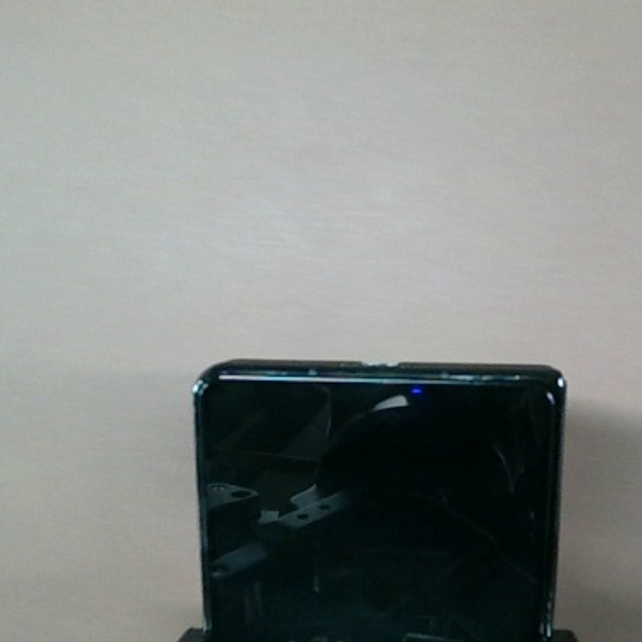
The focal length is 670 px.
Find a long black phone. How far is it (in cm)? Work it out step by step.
Pixel: (379, 498)
Edges: (203, 585), (553, 585)
Size in the image = 553 - 203 = 350 px
True size ≈ 6.8 cm
Distance = focal length · true size / size in the image = 670 · 6.8 / 350 = 13.0 cm
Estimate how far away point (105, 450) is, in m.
0.203
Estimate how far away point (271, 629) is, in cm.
13.1
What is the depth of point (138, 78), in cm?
19.1
